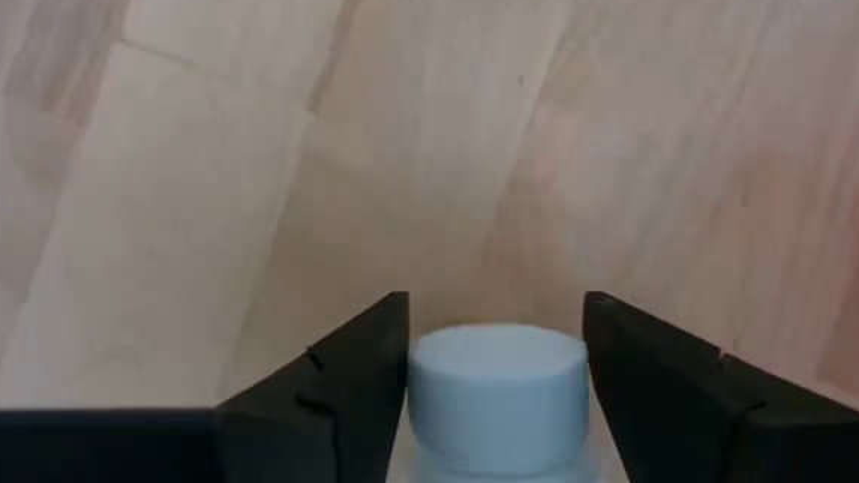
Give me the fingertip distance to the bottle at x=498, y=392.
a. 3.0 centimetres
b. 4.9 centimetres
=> a
